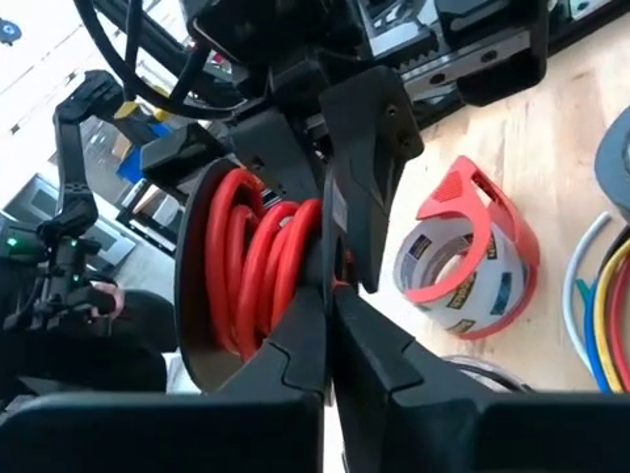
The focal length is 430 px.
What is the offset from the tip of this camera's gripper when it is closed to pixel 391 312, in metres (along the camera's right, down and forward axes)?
(0.068, 0.051, 0.285)

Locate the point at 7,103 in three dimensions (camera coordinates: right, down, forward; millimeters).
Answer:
(-2825, -1225, 3616)

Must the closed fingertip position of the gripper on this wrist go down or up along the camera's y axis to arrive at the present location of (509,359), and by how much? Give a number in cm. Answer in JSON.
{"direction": "down", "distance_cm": 6.2}

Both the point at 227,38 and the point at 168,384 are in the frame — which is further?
the point at 168,384

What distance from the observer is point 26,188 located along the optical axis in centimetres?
382.2

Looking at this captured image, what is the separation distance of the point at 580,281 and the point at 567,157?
12.4cm

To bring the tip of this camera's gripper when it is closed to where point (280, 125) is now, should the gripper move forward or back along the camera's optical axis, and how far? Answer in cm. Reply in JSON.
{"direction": "forward", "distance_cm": 6.1}

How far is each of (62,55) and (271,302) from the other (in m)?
4.803

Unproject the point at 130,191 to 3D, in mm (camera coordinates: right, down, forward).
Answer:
(-1562, -384, 3450)

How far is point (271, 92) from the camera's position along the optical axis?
0.602 ft

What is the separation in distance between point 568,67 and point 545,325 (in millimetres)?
275

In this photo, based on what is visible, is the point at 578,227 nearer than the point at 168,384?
Yes

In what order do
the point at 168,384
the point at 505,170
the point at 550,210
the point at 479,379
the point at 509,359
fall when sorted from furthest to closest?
the point at 168,384, the point at 505,170, the point at 550,210, the point at 509,359, the point at 479,379

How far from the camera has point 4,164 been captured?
3674 mm

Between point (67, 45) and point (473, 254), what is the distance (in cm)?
475.5

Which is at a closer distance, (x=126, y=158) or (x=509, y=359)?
(x=509, y=359)

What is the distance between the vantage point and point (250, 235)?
0.382 ft

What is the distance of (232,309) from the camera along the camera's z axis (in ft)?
0.357

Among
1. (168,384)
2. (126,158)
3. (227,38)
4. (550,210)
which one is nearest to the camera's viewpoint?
(227,38)

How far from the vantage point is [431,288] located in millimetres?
293

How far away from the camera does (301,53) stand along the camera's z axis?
17.8 centimetres

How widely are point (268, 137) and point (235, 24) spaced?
4.5 centimetres

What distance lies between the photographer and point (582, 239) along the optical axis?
0.294 m

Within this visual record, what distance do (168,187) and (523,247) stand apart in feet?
0.777

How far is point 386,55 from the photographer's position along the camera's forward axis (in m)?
0.175

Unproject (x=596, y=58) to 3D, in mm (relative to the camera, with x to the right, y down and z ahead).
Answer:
(253, -161, 399)

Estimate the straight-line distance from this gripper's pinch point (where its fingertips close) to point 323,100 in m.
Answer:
0.088
